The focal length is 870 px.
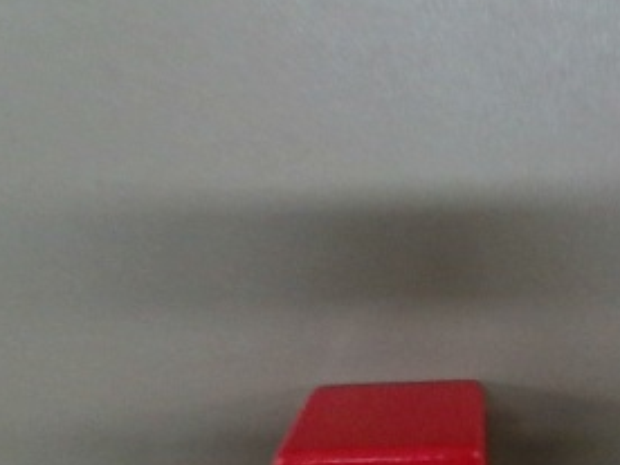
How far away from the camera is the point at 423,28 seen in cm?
23.0

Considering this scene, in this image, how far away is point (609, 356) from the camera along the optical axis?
0.232 m

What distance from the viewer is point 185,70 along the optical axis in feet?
0.800

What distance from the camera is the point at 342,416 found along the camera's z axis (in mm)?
223

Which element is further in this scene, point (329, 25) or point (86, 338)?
point (86, 338)

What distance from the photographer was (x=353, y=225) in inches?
9.49

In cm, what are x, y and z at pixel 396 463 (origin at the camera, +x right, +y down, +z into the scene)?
(2.0, 5.2, 19.7)

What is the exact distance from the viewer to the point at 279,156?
0.242 meters

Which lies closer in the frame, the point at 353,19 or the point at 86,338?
the point at 353,19

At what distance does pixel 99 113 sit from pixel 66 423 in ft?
0.294

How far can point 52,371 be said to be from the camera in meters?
0.263

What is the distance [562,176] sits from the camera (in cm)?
22.8

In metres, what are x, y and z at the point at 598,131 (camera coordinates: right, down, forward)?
(0.077, -0.027, 0.225)

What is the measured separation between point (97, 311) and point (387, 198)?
88 mm

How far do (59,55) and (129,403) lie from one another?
0.326ft

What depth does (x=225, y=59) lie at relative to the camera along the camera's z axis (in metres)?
0.241

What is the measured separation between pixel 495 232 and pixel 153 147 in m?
0.097

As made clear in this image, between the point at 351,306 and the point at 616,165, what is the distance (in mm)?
83

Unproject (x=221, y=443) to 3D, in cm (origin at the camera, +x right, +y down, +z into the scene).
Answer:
(-2.4, 6.0, 25.7)

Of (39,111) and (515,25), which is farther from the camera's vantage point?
(39,111)

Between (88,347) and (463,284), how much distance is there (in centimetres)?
10.8
